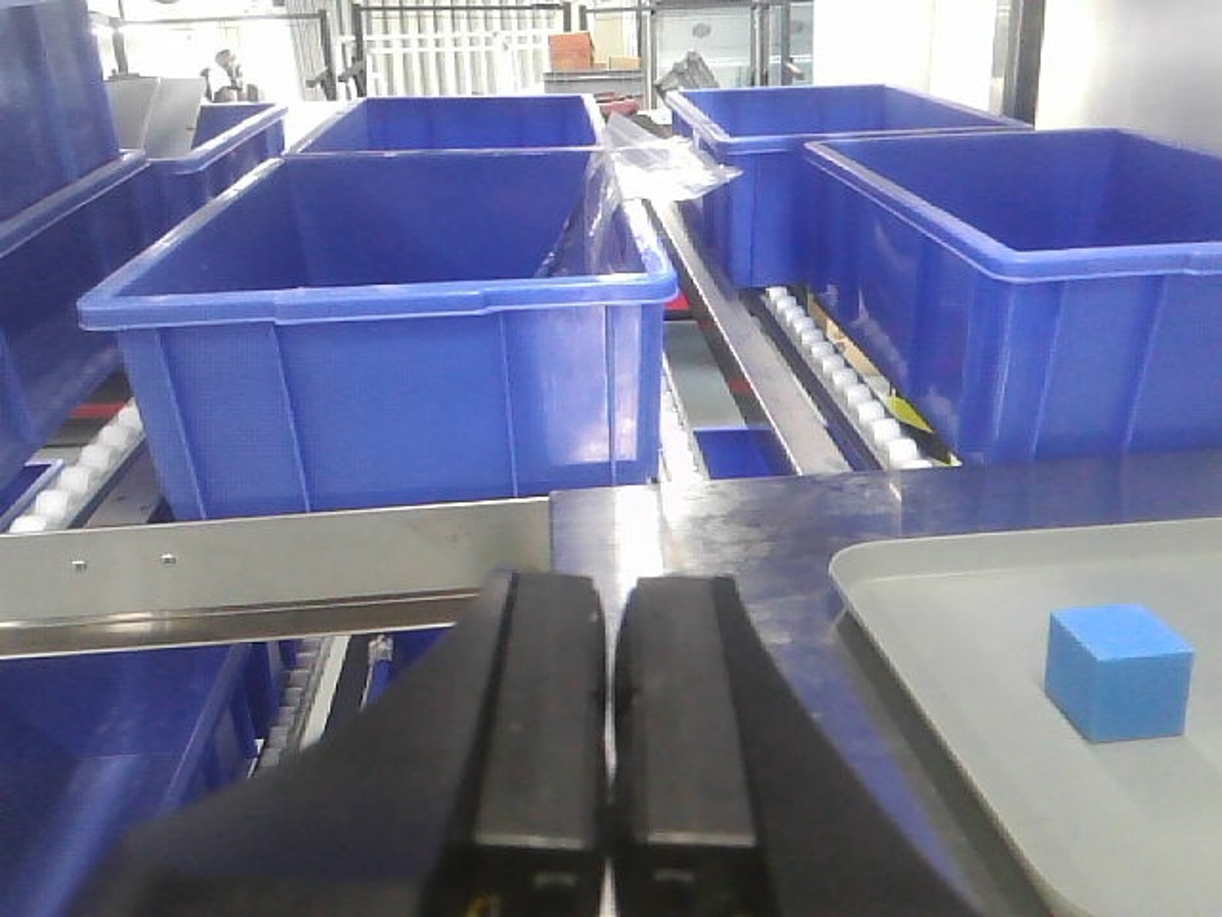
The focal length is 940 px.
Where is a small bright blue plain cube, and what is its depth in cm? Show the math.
Location: (1117, 673)
Edges: (1118, 604), (1118, 740)
Size in pixels = 740 − 604 = 136 px
Physical size ≈ 4.9 cm
Depth = focal length × physical size ÷ size in pixels = 940 × 4.9 ÷ 136 = 33.9 cm
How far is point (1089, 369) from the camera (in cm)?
61.1
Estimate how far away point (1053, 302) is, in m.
0.587
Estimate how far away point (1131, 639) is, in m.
0.338
